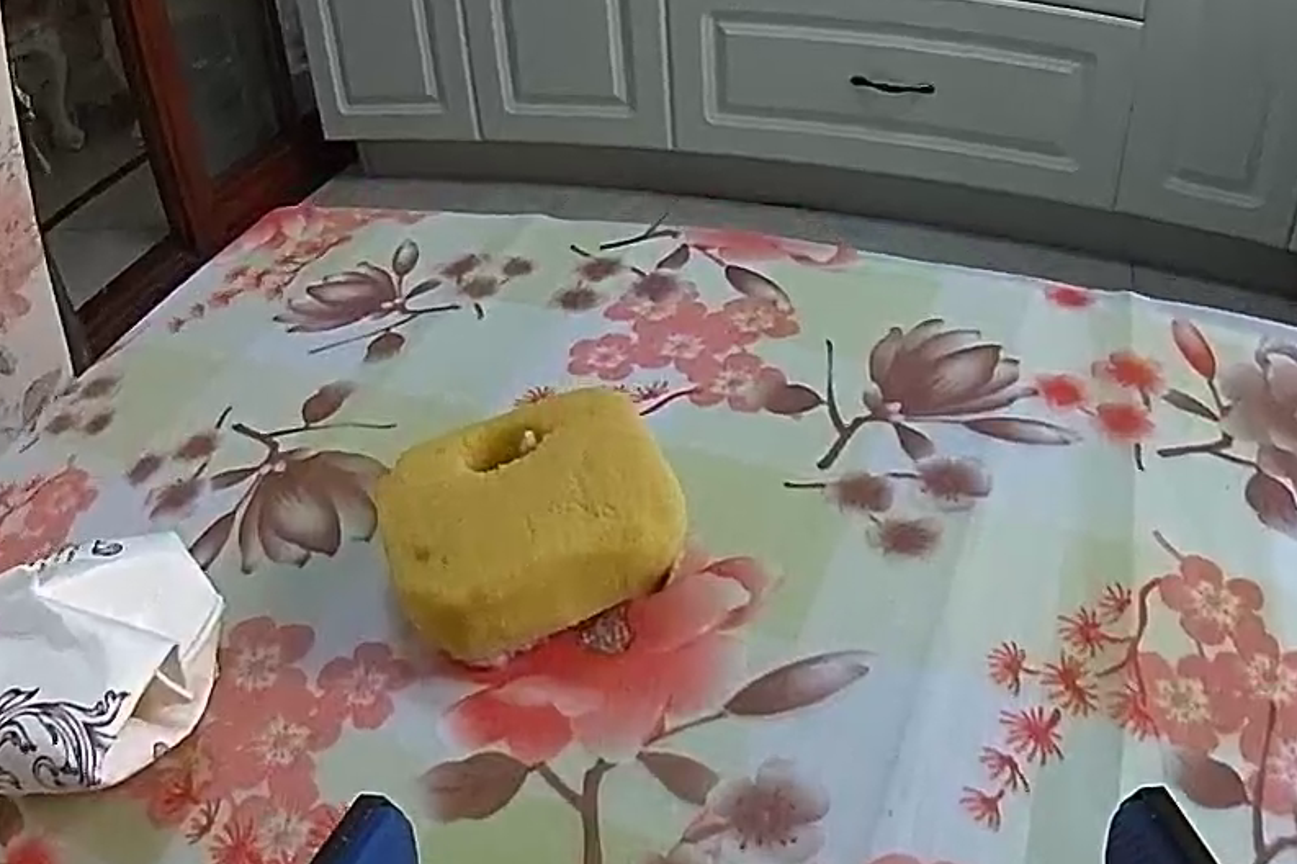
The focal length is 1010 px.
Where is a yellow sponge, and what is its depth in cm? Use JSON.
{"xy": [534, 519], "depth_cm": 21.8}
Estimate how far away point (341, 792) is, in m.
0.204
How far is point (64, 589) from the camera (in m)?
0.185
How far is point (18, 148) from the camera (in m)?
0.492
